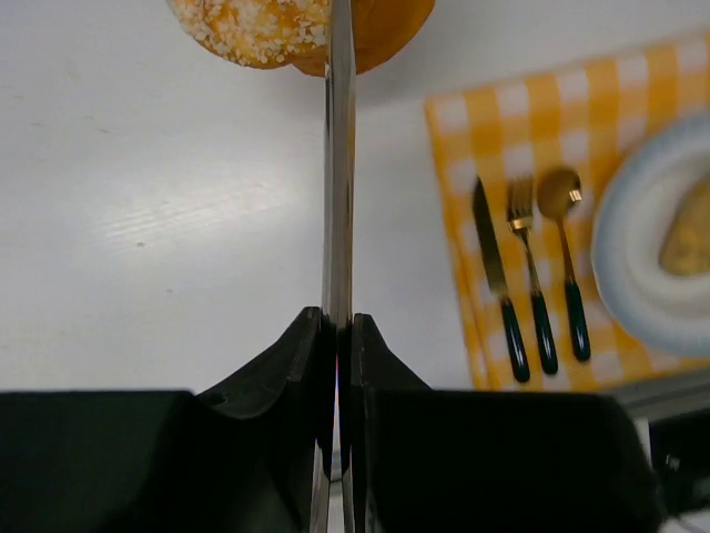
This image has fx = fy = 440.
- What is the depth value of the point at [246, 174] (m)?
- Roughly 0.36 m from the viewpoint.
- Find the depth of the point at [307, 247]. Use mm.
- 379 mm from the camera.
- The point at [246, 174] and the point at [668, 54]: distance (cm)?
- Best guess: 36 cm.
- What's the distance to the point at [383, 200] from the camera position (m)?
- About 0.38 m.
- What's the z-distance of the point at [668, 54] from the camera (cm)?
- Looks like 35 cm.
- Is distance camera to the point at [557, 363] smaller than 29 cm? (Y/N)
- N
